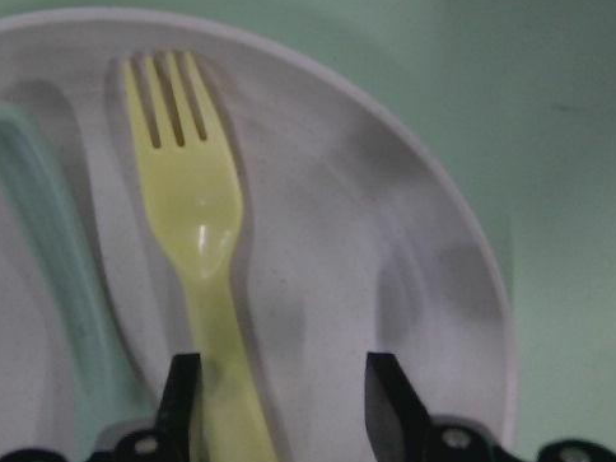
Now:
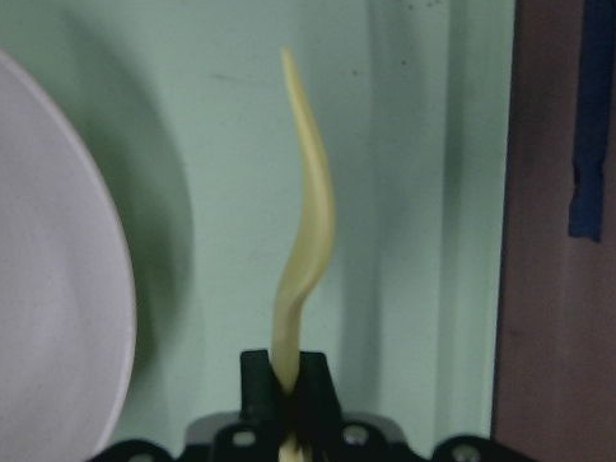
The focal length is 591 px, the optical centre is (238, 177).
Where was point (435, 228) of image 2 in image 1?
out of view
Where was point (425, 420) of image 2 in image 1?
out of view
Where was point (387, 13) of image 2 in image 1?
out of view
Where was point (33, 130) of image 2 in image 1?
[353, 188]
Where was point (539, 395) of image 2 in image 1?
out of view
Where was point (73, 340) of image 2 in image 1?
hidden
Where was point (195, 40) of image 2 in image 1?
[534, 71]
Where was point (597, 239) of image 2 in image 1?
out of view
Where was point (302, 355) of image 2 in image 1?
on the gripper
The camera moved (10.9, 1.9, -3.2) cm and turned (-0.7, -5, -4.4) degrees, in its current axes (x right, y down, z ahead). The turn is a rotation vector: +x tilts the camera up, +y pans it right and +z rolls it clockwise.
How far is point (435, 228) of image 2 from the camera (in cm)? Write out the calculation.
Match in image 1: out of view, so can't triangulate
Depth ≈ 19.1 cm
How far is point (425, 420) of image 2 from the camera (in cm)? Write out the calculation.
Match in image 1: out of view, so can't triangulate
Depth ≈ 20.6 cm
